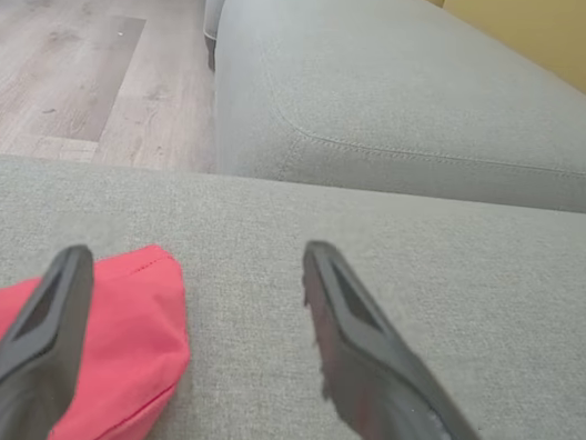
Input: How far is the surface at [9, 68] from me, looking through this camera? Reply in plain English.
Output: The camera is separated from the surface at [9, 68] by 1471 mm.
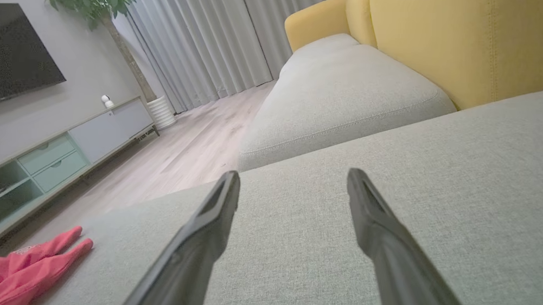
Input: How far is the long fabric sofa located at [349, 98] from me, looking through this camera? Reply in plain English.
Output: The camera is separated from the long fabric sofa located at [349, 98] by 674 mm.
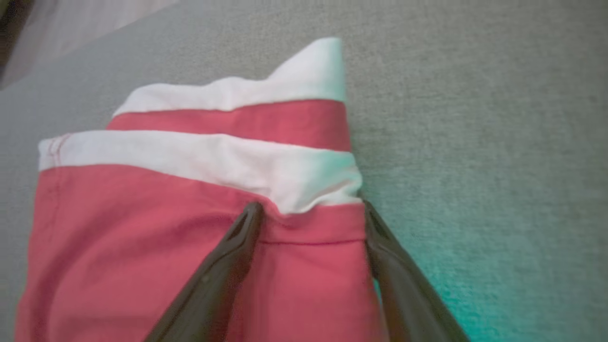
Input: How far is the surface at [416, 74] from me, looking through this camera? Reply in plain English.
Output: The camera is separated from the surface at [416, 74] by 106 mm.
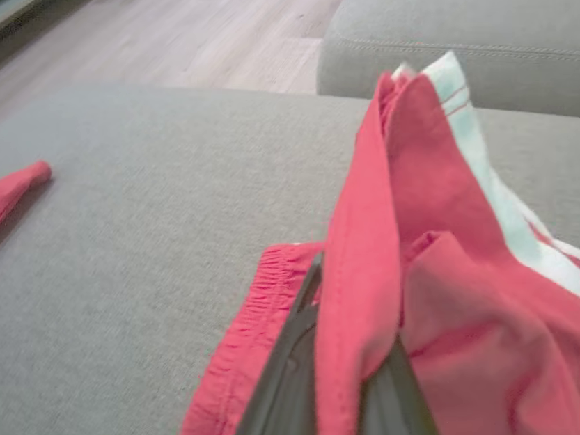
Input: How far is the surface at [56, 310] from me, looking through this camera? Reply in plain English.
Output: The camera is separated from the surface at [56, 310] by 242 mm.
